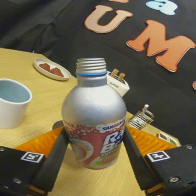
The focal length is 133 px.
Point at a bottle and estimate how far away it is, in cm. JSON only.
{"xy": [94, 113], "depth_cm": 10.3}
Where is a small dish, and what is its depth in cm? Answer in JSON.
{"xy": [51, 68], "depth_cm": 69.1}
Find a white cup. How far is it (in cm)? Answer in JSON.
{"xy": [3, 102], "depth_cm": 18.5}
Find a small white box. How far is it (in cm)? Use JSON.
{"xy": [118, 83], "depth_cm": 49.5}
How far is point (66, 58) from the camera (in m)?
0.939
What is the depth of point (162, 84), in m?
0.729
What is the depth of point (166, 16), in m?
0.661
